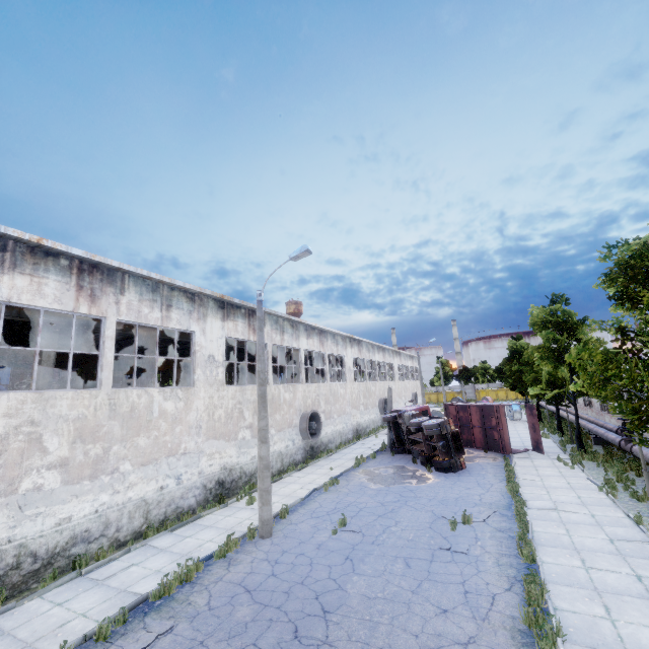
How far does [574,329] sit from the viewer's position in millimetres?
19797

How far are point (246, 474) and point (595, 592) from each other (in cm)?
1434

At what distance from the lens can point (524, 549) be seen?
350 inches

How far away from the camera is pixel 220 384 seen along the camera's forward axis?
1645cm

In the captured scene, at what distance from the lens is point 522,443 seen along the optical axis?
2423 cm

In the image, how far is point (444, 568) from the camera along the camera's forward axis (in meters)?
8.71

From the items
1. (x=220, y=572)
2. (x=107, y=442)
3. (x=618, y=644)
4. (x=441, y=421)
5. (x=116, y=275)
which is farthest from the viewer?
(x=441, y=421)

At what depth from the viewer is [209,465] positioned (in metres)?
15.1

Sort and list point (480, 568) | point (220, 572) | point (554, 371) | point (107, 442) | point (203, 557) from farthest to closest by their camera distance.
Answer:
point (554, 371)
point (107, 442)
point (203, 557)
point (220, 572)
point (480, 568)

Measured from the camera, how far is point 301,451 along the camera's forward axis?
22.2 m

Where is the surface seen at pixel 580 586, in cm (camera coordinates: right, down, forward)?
(600, 615, 761)

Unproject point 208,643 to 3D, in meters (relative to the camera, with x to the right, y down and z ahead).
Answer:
(-2.36, 6.49, 6.61)

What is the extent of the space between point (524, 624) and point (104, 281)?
50.6 ft

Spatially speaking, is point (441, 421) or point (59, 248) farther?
point (441, 421)

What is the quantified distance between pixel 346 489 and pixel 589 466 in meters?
13.0

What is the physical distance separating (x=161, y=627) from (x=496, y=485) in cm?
1420

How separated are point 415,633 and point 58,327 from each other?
15.2 meters

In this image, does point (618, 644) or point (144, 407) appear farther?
point (144, 407)

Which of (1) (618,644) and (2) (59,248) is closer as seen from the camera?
(1) (618,644)

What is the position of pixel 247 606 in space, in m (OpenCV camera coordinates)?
(-1.81, 6.67, 7.66)

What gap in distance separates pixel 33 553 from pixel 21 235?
9.17m

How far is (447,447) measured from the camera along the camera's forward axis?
18.1 m

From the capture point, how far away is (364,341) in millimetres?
36281
